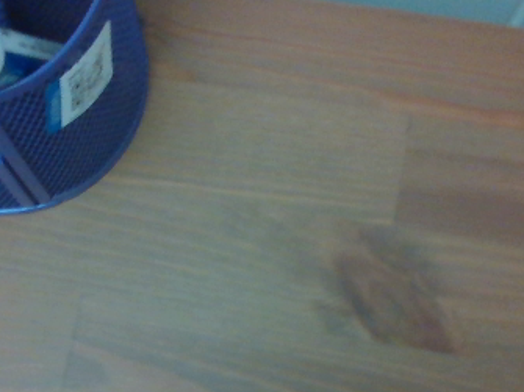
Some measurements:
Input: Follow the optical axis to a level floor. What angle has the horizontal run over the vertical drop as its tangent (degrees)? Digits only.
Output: 15
